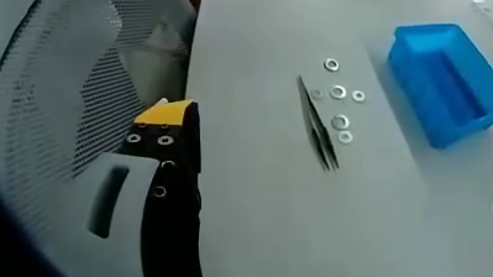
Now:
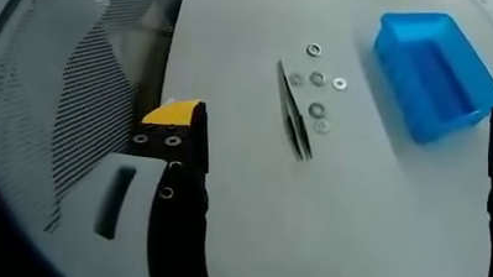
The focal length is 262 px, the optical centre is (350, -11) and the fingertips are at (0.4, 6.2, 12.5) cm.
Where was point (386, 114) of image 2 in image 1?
[404, 123]
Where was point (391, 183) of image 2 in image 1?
[413, 188]
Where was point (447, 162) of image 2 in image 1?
[462, 166]
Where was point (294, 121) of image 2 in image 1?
[319, 134]
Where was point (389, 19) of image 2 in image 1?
[402, 31]
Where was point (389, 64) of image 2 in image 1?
[403, 75]
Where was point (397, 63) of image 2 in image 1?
[411, 74]
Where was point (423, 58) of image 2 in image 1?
[436, 68]
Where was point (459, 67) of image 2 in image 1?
[469, 74]
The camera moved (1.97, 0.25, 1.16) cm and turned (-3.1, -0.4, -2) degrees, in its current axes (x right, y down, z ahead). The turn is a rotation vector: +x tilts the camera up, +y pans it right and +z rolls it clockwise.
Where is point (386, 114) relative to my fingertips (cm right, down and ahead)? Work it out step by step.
Match in image 1: (404, 123)
Lens distortion: too large to triangulate
Depth: about 27.3 cm
Right of the camera: about 4.0 cm
Down from the camera: about 14.2 cm
Offset = (right, down, depth) - fingertips = (4.0, 14.2, 27.3) - (0.4, 6.2, 12.5) = (3.6, 8.0, 14.8) cm
Would closing now pinch that exact spot? no
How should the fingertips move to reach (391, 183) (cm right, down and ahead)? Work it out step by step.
Match in image 1: (413, 188)
Lens distortion: too large to triangulate
Depth: about 20.5 cm
Right of the camera: about 4.0 cm
Down from the camera: about 19.1 cm
Offset = (right, down, depth) - fingertips = (4.0, 19.1, 20.5) - (0.4, 6.2, 12.5) = (3.6, 12.9, 8.0) cm
Would closing now pinch that exact spot? no
